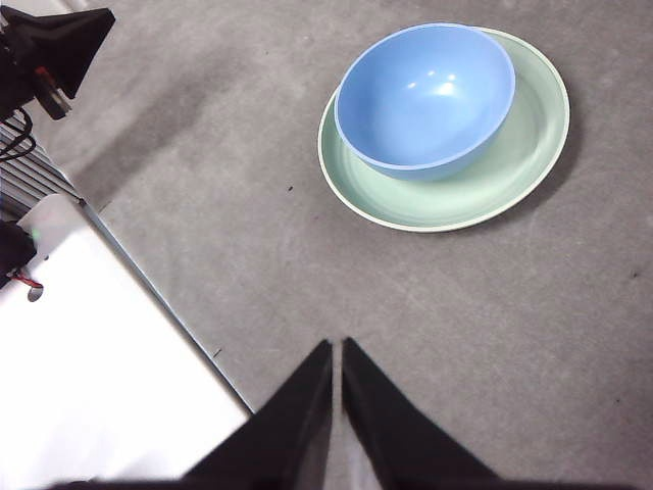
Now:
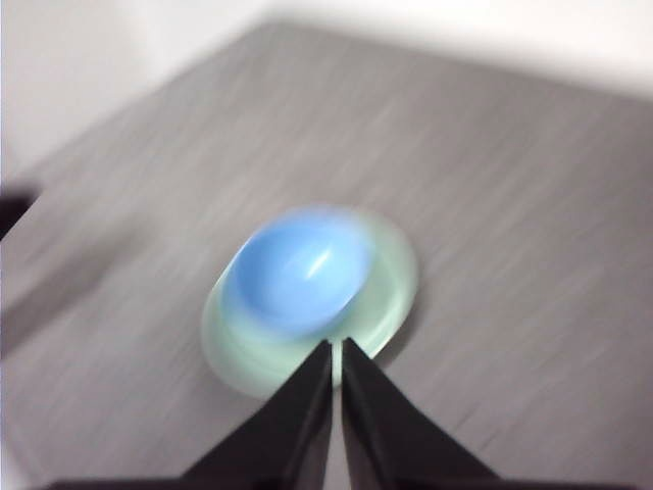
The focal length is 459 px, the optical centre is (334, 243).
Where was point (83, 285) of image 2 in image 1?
[179, 122]
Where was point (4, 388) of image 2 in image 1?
[118, 227]
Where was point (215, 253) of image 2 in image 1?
[315, 83]
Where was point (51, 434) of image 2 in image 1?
[167, 272]
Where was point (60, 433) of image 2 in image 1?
[175, 272]
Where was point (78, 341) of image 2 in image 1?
[181, 182]
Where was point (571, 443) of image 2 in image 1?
out of view
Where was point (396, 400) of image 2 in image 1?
on the gripper
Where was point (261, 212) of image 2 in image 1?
[367, 29]
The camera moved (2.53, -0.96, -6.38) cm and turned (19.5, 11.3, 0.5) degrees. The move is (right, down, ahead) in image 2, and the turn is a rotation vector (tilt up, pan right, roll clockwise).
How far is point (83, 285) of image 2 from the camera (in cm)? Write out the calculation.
Match in image 1: (179, 122)
Lens distortion: small
Without the rotation = (179, 122) rotated by (-19.5, -11.3, -0.5) degrees = (75, 280)
Shift in x = 75 - 83 = -8 px, too small to triangulate
Depth by eye: about 53.7 cm
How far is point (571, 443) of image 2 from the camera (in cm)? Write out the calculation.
Match in image 1: out of view, so can't triangulate
Depth by eye: about 35.3 cm
